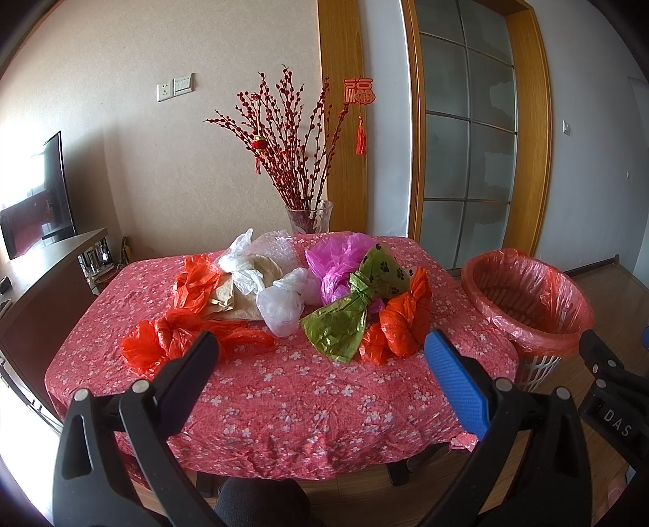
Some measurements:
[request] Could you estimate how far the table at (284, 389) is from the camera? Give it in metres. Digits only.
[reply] 0.225
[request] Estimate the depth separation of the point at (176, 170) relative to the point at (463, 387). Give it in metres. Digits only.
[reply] 0.782
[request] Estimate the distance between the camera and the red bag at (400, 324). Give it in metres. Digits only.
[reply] 0.247
